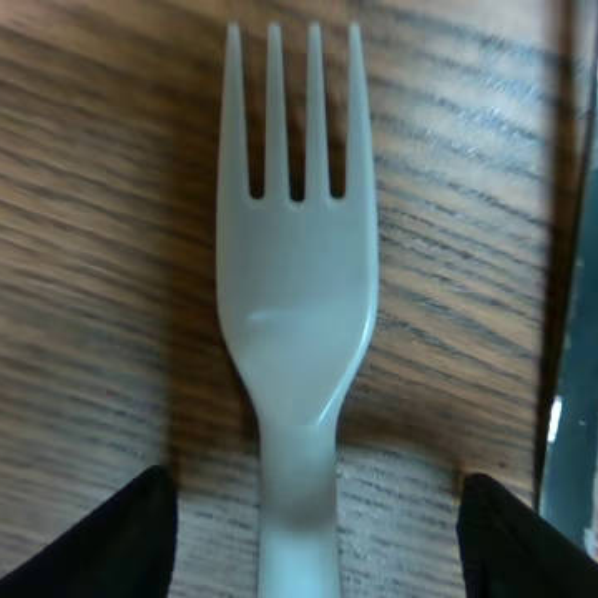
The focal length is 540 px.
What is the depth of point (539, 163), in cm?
8.6
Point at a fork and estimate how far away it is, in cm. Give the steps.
Location: (294, 246)
Edge pixels: (220, 310), (376, 310)
Span in pixels = 376 − 220 = 156 px
Physical span ≈ 2.6 cm
Distance = focal length × physical span / span in pixels = 540 × 2.6 / 156 = 9.0 cm
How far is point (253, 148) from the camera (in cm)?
8.6
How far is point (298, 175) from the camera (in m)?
0.086
